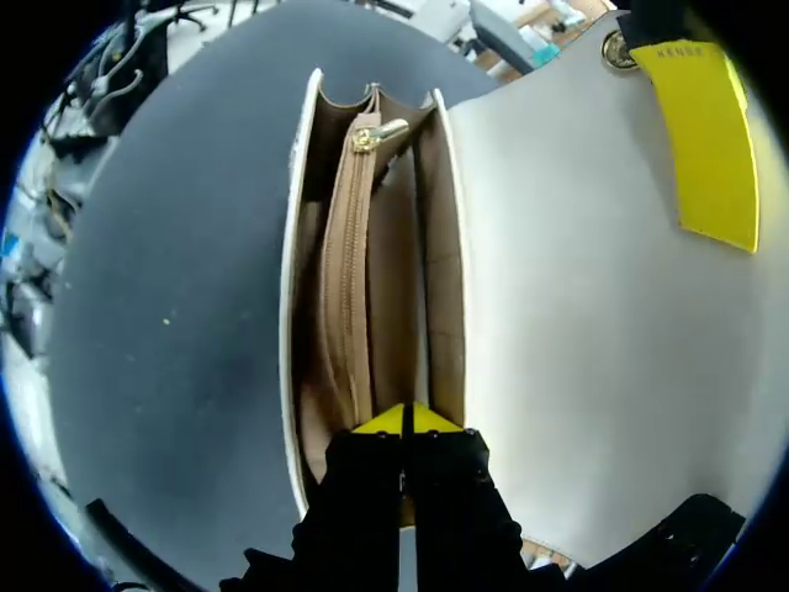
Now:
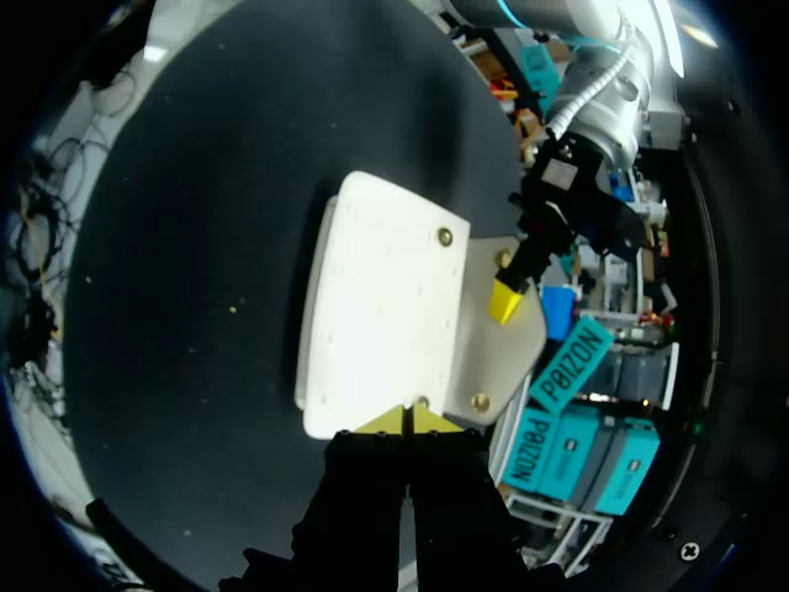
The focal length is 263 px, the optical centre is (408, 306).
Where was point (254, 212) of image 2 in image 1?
[193, 222]
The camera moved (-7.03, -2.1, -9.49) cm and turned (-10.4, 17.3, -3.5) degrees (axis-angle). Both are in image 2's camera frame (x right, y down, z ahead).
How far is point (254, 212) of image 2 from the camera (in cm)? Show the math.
Same point in image 1: (193, 222)
Lens distortion: too large to triangulate
Depth by eye ≈ 16.7 cm
